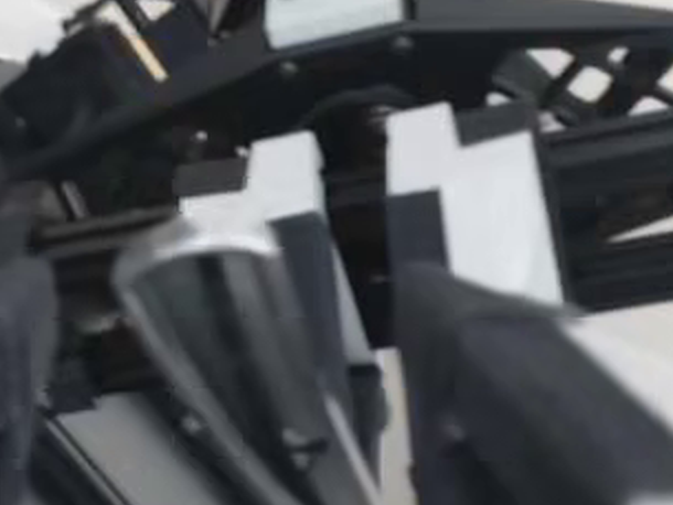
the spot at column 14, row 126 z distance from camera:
644 millimetres
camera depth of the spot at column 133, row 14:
657 millimetres
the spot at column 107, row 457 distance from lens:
760 millimetres
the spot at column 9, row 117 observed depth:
645 millimetres
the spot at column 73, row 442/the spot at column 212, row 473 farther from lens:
The spot at column 212, row 473
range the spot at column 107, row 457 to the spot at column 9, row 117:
211 millimetres
